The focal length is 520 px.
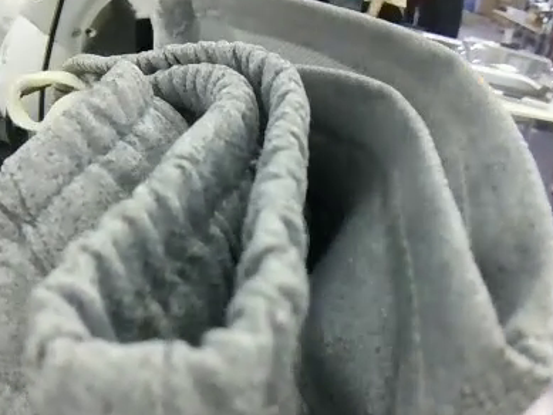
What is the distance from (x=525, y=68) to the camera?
1.871m

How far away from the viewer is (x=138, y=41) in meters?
0.250

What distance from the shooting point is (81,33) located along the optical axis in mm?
280

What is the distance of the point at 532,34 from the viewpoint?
4.610 m

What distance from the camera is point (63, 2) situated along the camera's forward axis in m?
0.259

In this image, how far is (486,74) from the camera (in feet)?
6.121

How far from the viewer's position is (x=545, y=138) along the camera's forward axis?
393.8 cm
